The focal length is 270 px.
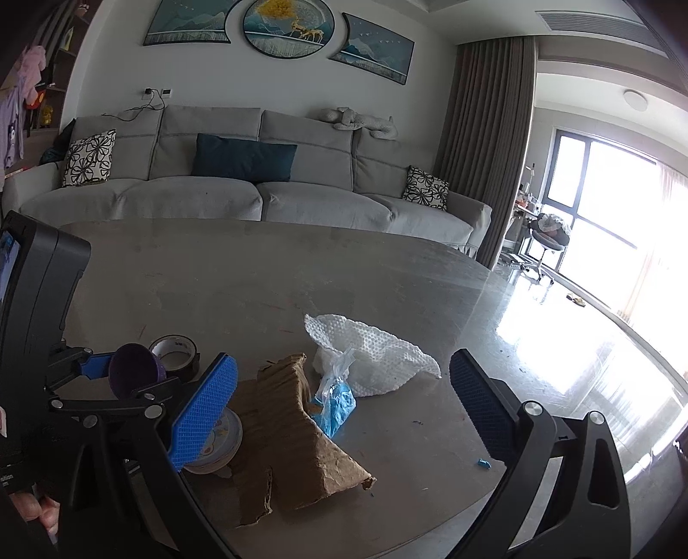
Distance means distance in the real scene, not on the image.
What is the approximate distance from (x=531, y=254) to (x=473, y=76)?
2.742 metres

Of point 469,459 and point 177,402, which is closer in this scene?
point 177,402

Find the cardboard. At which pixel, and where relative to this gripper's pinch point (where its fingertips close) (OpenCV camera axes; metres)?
[297, 434], offset (-0.029, 0.055, 0.012)

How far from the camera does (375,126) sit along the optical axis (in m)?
1.947

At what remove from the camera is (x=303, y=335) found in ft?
0.998

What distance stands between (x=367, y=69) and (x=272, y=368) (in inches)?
104.23

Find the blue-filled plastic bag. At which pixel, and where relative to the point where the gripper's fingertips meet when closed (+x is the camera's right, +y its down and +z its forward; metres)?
[336, 400], offset (-0.006, 0.049, 0.054)

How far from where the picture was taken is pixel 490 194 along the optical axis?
202.8 cm

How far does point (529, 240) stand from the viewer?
129.75 inches

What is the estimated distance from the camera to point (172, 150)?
1.378 m

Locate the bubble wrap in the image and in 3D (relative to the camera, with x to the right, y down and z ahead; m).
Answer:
(370, 357), at (0.026, 0.070, 0.246)

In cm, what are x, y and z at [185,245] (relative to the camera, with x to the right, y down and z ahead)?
(-31.1, -7.7, 45.5)

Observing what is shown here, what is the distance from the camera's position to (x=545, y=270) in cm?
306.8

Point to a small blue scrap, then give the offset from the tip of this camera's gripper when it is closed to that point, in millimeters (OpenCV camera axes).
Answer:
(484, 463), offset (126, 125, 44)

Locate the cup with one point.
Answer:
(133, 374)

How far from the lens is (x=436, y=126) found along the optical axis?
94.04 inches

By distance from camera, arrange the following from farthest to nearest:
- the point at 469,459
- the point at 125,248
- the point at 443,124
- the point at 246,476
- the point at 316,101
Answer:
the point at 443,124 → the point at 316,101 → the point at 125,248 → the point at 469,459 → the point at 246,476

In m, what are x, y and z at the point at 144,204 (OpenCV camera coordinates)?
(-0.961, -0.390, 0.978)

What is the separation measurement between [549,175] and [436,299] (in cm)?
433.9

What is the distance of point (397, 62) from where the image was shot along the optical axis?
1884mm

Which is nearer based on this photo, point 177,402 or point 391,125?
point 177,402

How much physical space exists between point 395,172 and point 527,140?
4.104ft
